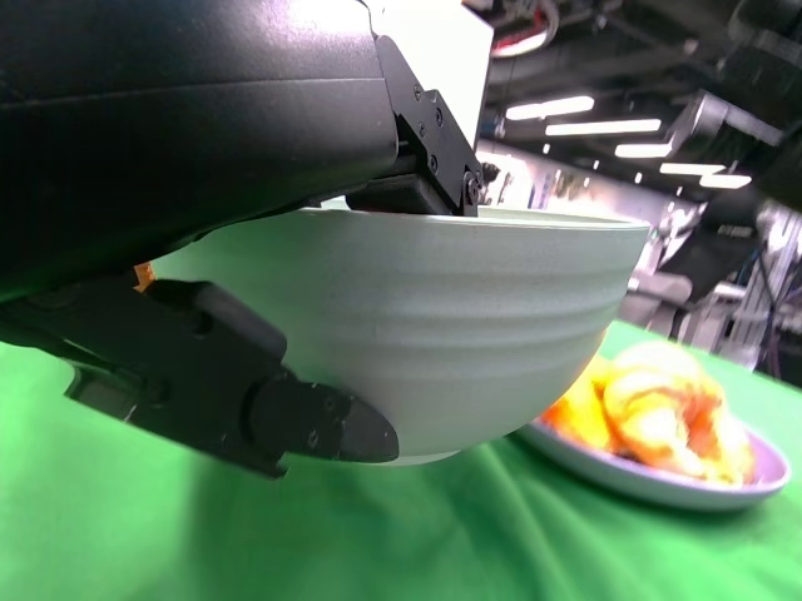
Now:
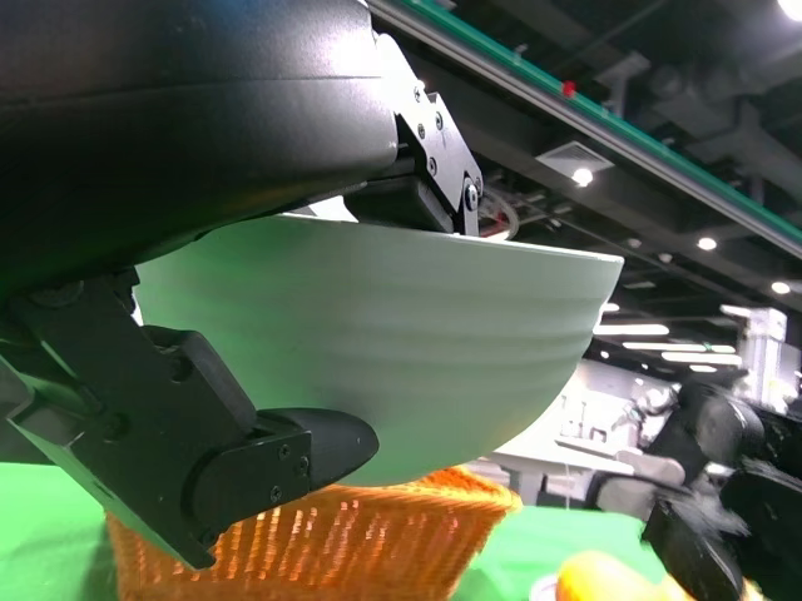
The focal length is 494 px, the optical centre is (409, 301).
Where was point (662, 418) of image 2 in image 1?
[682, 239]
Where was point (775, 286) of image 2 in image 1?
out of view
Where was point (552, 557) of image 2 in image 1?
hidden
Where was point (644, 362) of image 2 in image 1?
[678, 185]
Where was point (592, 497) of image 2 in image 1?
hidden
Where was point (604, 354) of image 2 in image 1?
[637, 176]
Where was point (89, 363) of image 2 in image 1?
on the gripper
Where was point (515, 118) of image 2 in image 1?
out of view
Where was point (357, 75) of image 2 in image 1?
moved
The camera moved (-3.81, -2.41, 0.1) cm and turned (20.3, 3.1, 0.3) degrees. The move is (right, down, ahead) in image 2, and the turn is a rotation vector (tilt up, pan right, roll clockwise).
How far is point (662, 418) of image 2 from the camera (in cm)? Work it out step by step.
Match in image 1: (682, 239)
Lens distortion: small
Corrected for the turn = (682, 239) rotated by (-20.3, -3.1, -0.3) degrees = (653, 414)
Disparity in x = 653 − 662 = -9 px, too small to triangulate
Depth ≈ 214.2 cm
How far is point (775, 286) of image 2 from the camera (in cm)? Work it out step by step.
Match in image 1: out of view, so can't triangulate
Depth ≈ 488.8 cm
